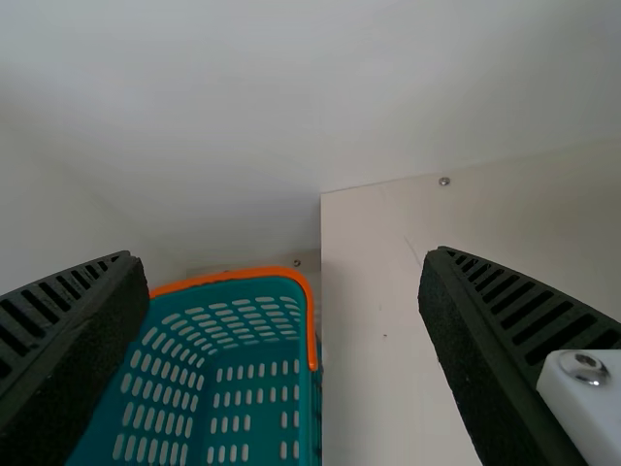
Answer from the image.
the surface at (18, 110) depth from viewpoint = 47cm.
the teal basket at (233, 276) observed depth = 47cm.
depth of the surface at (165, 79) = 43cm.
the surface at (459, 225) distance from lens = 47cm.
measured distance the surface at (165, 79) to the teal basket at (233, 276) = 25cm.
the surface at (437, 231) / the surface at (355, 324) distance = 15cm.
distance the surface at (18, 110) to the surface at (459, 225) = 57cm.
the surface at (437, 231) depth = 47cm.
